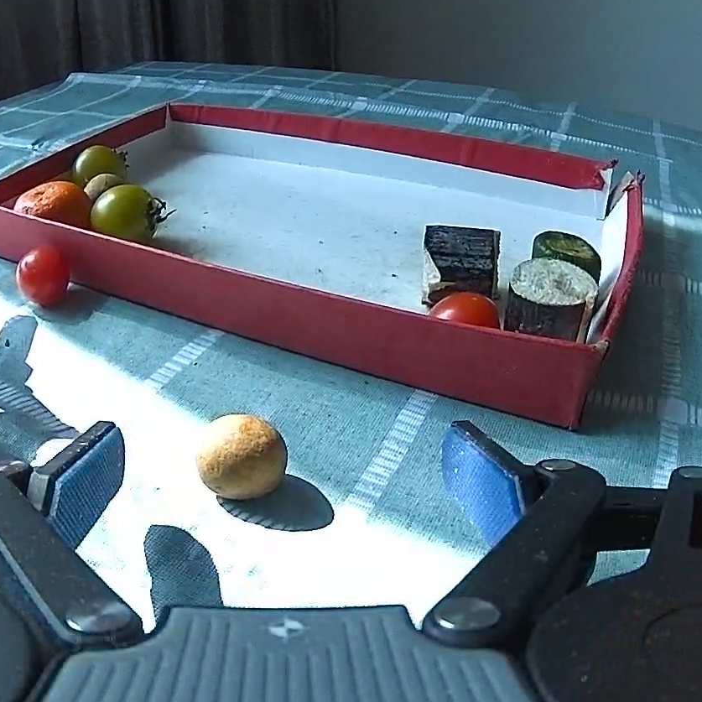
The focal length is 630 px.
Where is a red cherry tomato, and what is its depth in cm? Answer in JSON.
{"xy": [41, 273], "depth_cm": 27.1}
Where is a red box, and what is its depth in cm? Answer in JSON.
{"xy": [382, 170], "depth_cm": 38.7}
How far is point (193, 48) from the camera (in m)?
1.121
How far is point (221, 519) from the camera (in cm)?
17.2
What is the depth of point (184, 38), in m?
1.110
